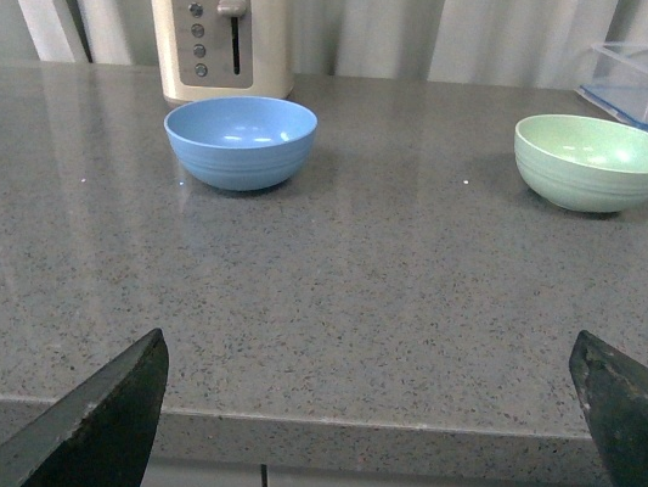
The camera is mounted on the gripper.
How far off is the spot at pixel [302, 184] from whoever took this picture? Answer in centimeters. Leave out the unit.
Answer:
44.8
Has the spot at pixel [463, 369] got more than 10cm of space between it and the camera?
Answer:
yes
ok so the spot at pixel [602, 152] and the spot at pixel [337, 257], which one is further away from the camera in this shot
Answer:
spot at pixel [602, 152]
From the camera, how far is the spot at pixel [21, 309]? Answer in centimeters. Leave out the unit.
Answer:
28.9
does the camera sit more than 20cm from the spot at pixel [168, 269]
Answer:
yes
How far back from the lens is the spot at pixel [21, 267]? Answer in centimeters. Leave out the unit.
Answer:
32.4
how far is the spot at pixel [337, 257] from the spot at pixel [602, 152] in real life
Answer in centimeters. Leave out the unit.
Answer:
29.8
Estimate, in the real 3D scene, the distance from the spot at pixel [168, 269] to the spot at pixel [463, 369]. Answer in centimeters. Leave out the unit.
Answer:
20.0
